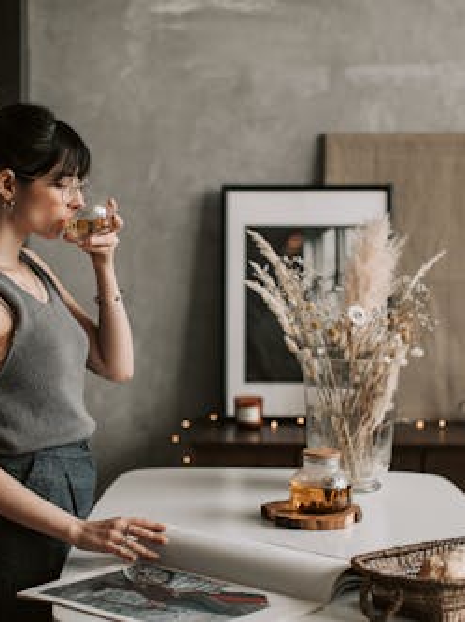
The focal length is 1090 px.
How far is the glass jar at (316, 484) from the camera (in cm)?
202.1
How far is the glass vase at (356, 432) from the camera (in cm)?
234.8
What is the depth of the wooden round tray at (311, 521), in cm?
201.2
